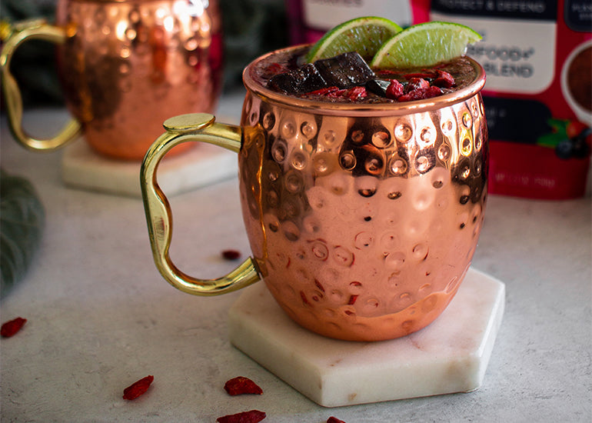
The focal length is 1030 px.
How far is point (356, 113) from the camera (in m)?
0.351
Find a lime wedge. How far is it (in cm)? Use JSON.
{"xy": [424, 45], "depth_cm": 39.9}
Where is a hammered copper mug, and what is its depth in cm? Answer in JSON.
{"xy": [344, 204], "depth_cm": 36.0}
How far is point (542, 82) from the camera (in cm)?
52.5
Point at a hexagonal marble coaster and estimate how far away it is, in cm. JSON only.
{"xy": [376, 361], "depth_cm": 38.9}
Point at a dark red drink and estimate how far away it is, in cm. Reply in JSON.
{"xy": [359, 78], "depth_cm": 37.8}
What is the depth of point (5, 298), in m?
0.467
